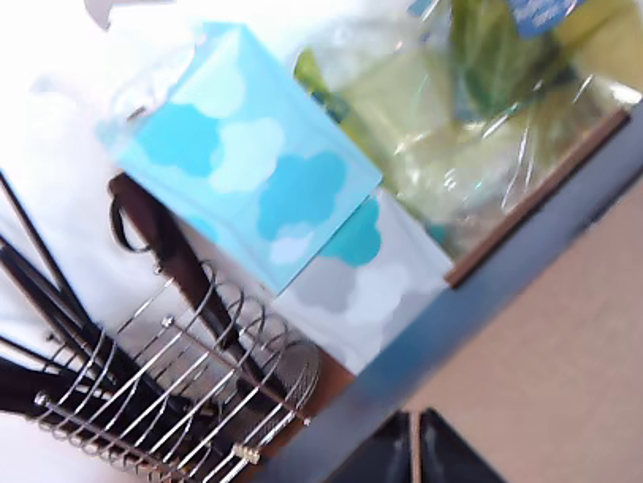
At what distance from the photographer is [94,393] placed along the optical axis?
522 mm

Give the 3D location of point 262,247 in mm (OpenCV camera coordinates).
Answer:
(-35, 4, 431)

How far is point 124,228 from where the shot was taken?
0.526 meters

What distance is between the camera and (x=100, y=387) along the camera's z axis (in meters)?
0.524

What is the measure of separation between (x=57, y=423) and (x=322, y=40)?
319 mm

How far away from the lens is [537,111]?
460 millimetres

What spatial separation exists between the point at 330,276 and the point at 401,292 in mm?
52

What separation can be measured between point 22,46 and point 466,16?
285mm

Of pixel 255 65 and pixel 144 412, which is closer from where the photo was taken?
pixel 255 65

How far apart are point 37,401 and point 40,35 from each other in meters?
0.240

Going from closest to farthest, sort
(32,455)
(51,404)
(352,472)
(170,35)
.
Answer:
(352,472) → (170,35) → (51,404) → (32,455)

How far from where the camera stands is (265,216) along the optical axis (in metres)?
0.425

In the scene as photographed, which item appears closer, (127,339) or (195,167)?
(195,167)

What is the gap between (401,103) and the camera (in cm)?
46.5

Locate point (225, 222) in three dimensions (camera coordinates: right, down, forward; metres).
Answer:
(-0.054, -0.011, 0.419)

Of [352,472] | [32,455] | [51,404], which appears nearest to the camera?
[352,472]

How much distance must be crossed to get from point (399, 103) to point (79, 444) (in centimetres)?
33.4

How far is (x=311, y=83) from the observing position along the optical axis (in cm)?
48.6

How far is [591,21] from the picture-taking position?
0.399 m

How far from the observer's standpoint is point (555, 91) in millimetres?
452

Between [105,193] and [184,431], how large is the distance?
7.20 inches

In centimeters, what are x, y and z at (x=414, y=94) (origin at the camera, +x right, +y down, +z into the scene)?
(5.9, -9.4, 46.0)

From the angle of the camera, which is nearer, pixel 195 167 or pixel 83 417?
pixel 195 167
